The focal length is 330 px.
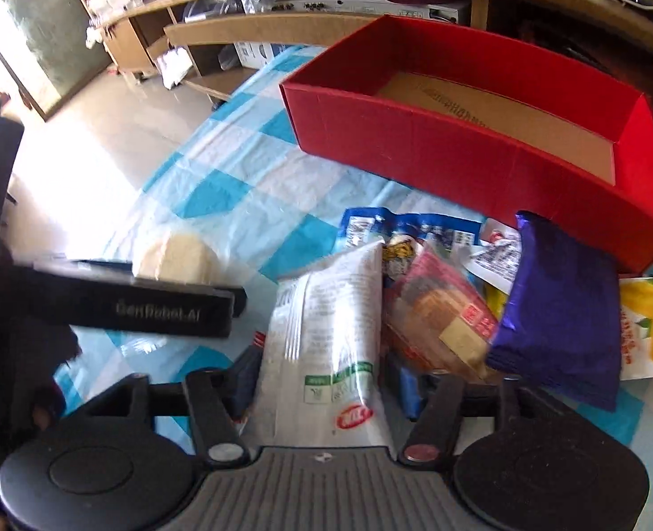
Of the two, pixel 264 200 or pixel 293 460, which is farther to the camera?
pixel 264 200

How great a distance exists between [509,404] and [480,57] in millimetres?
323

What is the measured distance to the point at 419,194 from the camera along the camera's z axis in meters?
0.227

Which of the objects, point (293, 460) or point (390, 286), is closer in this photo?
point (293, 460)

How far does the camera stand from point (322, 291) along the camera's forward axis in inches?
5.35

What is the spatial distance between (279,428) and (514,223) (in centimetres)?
18.6

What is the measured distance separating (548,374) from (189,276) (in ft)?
0.623

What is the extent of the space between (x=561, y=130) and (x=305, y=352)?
1.000 feet

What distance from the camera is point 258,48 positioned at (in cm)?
60.4

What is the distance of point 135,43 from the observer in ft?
2.787

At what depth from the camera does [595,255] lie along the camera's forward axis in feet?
0.461

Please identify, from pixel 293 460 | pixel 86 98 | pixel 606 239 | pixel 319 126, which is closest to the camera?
pixel 293 460

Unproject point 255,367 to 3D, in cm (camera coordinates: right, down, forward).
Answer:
(-2.7, 3.8, 11.9)

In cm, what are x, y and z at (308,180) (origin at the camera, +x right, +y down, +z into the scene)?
(-1.4, -6.5, 25.0)

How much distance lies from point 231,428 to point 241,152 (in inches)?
10.46

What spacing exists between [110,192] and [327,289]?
0.946 m

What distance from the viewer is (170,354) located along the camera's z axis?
0.198 meters

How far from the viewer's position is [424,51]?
0.941ft

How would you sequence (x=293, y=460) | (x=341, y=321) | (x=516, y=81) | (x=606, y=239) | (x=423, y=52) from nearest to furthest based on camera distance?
(x=293, y=460) < (x=341, y=321) < (x=606, y=239) < (x=516, y=81) < (x=423, y=52)

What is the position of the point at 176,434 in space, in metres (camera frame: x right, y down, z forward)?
(-0.092, 0.103, 0.170)

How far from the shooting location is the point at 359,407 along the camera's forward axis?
0.105m

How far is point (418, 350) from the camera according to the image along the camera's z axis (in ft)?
0.475
